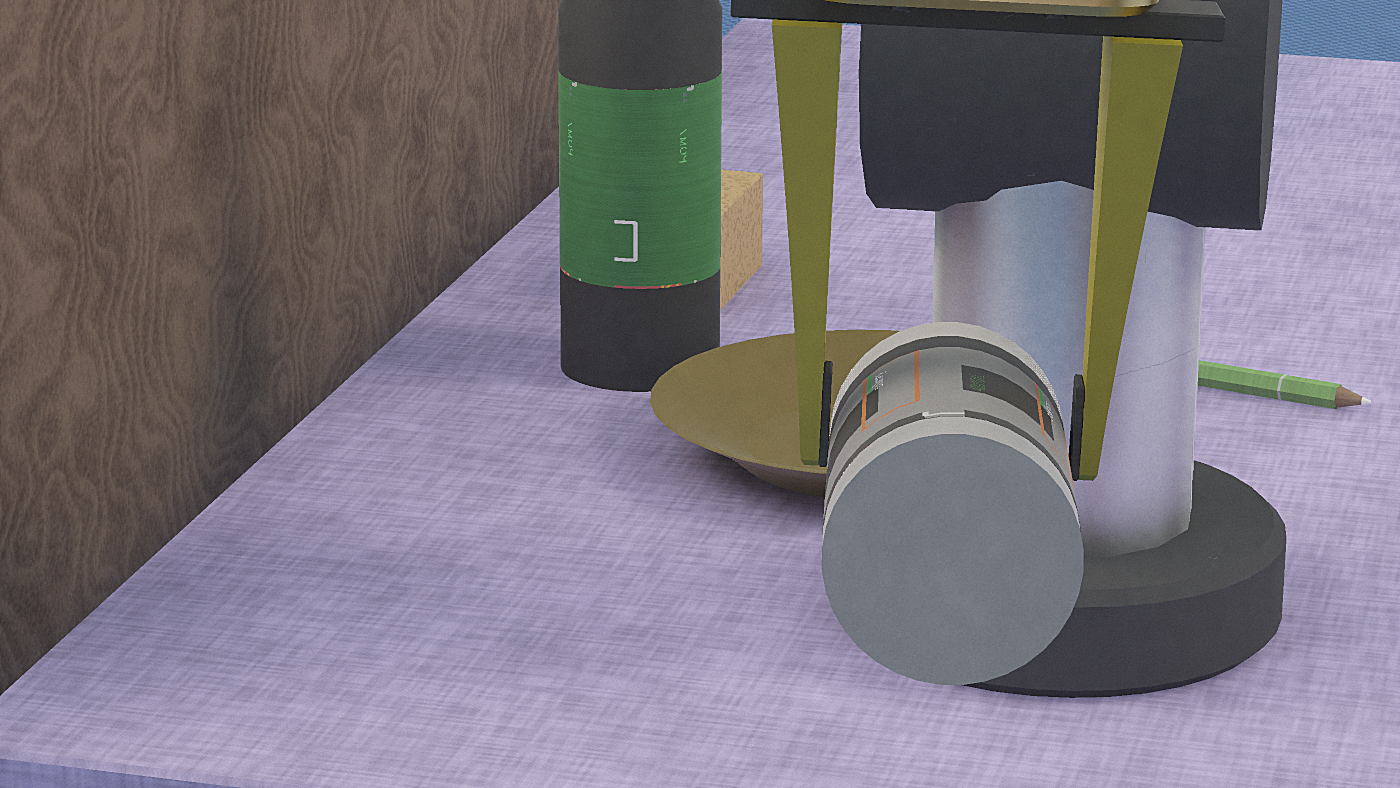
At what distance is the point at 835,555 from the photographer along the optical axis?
0.82 meters

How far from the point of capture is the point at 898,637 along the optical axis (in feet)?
2.70

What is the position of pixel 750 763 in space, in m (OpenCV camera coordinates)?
(0.015, 0.107, 1.109)

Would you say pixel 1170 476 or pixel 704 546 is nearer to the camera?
pixel 1170 476

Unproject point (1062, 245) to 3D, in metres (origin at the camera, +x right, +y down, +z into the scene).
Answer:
(0.107, -0.044, 1.135)

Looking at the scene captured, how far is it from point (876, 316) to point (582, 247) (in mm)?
150

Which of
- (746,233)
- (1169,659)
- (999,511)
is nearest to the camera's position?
(999,511)

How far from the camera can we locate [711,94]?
1397mm

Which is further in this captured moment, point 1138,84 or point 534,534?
point 534,534

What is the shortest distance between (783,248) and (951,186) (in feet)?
1.49

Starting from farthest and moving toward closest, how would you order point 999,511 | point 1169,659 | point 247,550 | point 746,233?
point 746,233 > point 247,550 > point 1169,659 > point 999,511

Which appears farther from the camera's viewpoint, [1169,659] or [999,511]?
[1169,659]

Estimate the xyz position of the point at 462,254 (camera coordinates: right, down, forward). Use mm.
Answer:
(-108, -63, 1737)

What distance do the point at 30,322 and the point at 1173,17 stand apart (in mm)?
546

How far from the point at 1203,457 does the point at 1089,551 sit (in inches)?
7.81

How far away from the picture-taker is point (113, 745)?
3.668 feet

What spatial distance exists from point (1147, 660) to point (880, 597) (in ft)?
1.13

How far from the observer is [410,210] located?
1660 millimetres

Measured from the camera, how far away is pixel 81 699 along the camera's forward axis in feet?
3.77

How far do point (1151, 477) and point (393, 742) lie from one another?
0.24 metres

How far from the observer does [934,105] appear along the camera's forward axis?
1.12 m

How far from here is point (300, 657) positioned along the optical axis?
118.1 centimetres

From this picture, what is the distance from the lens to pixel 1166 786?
3.594ft
